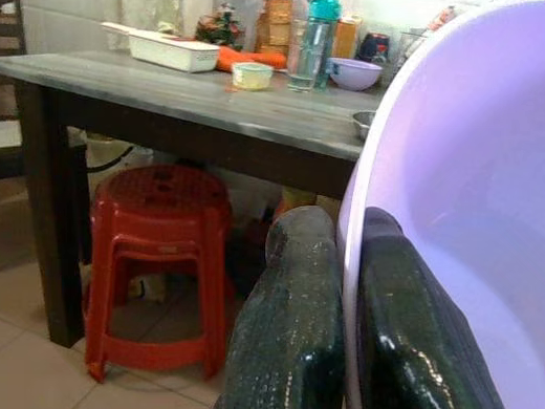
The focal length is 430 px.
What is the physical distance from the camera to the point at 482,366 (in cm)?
5.9

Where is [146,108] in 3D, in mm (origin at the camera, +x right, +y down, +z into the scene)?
(-208, -159, 710)

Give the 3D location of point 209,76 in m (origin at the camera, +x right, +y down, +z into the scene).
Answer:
(-0.143, -0.291, 0.965)

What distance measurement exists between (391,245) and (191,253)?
0.882 metres

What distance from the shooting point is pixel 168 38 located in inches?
38.62

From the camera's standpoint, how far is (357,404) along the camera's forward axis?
67mm

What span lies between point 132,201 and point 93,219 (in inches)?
3.62

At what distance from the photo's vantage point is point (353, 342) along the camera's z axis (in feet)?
0.221

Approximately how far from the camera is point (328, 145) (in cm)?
62.1

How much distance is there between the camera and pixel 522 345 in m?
0.131

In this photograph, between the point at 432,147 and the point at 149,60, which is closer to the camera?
the point at 432,147

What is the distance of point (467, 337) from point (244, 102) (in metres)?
0.773

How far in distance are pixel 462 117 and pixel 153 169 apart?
1019 mm

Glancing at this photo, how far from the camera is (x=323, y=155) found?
0.664 meters

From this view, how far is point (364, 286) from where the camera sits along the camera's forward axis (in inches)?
2.62

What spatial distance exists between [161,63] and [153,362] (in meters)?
0.687

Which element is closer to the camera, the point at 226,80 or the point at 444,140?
the point at 444,140

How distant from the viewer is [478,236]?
0.134 m

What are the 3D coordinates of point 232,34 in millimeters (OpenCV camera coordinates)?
(-110, -465, 1161)

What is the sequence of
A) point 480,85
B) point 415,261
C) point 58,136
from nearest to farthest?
point 415,261, point 480,85, point 58,136

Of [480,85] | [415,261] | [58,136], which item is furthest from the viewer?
[58,136]

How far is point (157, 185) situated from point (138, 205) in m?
0.098
